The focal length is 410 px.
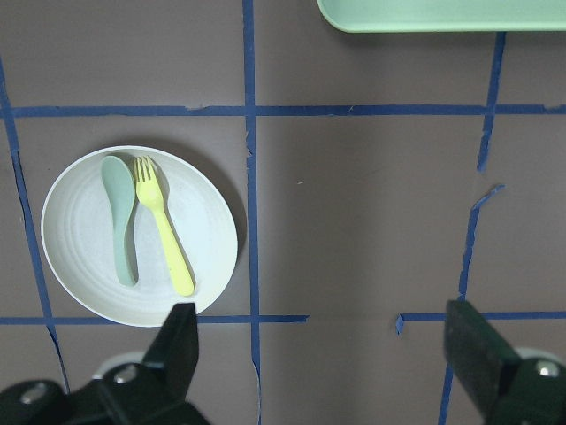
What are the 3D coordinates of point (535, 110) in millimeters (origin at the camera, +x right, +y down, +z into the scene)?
(245, -101, 412)

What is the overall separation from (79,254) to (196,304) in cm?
13.5

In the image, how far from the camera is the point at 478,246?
0.457 metres

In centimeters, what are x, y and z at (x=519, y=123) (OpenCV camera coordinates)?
(23.1, -8.8, 41.6)

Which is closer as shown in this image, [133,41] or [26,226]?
[133,41]

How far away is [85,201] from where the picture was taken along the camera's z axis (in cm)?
42.6

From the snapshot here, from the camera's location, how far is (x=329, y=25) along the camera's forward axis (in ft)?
1.263

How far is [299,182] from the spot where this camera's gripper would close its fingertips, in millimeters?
281

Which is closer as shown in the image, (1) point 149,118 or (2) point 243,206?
(1) point 149,118

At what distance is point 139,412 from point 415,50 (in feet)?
1.294

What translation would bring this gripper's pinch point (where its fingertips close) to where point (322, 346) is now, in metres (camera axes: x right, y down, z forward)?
(0.027, 0.123, 0.335)

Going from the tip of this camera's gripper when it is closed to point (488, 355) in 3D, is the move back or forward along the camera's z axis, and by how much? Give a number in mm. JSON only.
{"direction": "back", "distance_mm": 49}

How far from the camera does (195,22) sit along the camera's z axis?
38.3 centimetres

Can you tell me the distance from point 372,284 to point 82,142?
0.343 meters

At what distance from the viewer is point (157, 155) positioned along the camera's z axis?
41.6 cm

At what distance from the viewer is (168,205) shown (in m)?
0.433

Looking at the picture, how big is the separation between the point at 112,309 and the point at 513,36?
0.492m

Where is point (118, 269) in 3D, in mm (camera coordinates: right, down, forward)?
(-181, 62, 438)

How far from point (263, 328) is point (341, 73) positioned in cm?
29.7

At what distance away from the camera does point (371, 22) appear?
1.257 feet

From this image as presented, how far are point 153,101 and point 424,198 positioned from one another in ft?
0.965

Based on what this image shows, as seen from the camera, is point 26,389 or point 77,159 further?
point 77,159

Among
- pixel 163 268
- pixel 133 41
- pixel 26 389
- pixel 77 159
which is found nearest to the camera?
pixel 26 389

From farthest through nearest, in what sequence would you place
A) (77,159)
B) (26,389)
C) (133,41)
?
1. (77,159)
2. (133,41)
3. (26,389)

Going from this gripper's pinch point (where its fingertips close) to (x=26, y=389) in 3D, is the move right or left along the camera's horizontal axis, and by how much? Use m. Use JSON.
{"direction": "left", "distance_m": 0.070}

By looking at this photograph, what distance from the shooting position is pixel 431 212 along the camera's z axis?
1.455 ft

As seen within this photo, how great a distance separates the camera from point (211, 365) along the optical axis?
50.1cm
